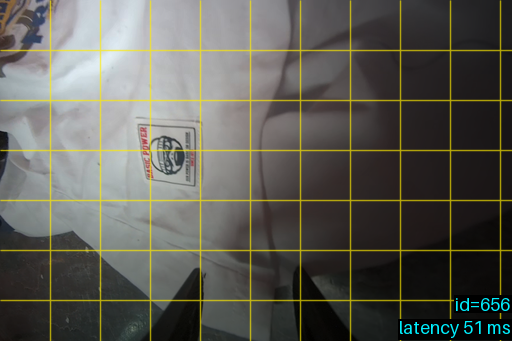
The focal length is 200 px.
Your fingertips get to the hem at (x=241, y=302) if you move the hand 0.001 meters to the left, 0.030 meters down and 0.007 meters forward.
